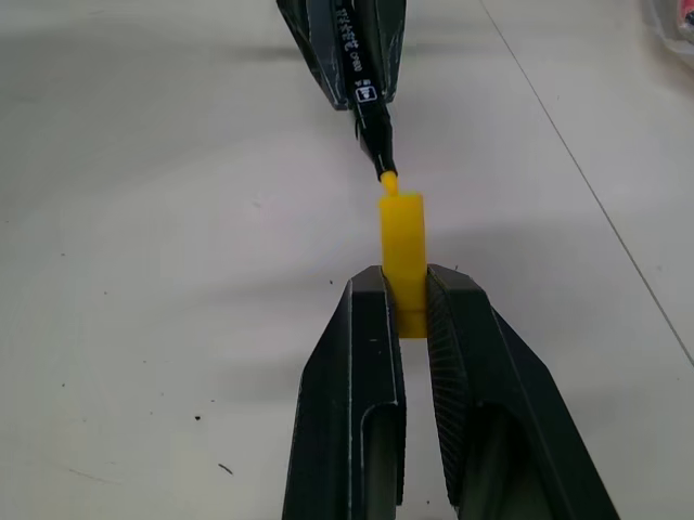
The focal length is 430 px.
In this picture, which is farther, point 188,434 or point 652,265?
point 652,265

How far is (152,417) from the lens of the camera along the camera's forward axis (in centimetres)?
15.3

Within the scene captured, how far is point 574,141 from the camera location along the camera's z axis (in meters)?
0.262

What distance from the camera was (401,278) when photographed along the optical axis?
0.090 metres

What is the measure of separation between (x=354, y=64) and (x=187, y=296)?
111mm

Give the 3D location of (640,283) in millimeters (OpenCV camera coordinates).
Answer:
(160, 13, 226)

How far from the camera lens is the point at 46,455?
0.466ft

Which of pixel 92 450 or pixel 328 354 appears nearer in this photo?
pixel 328 354

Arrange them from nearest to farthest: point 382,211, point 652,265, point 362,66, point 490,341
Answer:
point 490,341, point 382,211, point 362,66, point 652,265

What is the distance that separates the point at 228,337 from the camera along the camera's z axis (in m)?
0.172

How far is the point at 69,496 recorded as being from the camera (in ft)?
0.454

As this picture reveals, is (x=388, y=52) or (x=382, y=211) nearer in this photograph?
(x=382, y=211)

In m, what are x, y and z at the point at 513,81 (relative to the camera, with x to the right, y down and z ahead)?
(0.117, -0.121, 0.289)

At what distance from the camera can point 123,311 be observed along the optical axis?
6.63 inches

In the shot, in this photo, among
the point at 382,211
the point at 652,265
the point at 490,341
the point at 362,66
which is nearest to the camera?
the point at 490,341

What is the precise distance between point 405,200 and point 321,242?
0.110 metres

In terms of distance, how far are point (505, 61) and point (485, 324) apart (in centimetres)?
28.5

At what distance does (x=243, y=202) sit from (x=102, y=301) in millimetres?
74

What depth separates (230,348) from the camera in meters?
0.170

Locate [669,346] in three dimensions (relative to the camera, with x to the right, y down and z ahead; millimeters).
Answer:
(164, 43, 211)

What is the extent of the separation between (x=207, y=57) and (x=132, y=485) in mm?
216

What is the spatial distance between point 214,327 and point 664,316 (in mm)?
223

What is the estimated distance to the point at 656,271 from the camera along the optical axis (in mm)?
232
